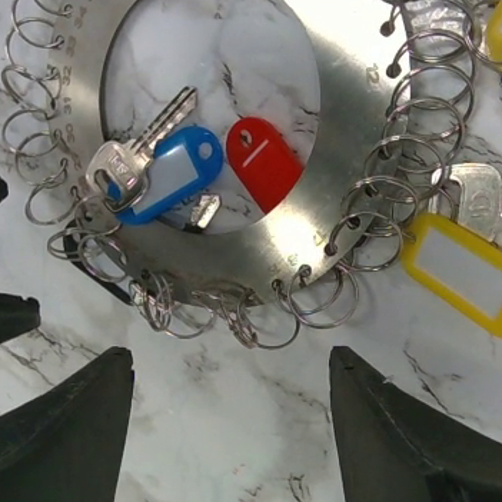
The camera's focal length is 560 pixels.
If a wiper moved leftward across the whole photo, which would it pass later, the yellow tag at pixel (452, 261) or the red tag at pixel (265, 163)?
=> the red tag
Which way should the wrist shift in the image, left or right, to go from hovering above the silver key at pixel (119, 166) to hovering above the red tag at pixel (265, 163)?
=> right
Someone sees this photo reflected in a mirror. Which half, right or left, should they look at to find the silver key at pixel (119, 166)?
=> right
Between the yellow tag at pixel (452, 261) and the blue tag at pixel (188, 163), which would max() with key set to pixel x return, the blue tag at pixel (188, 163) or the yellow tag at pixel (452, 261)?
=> the yellow tag
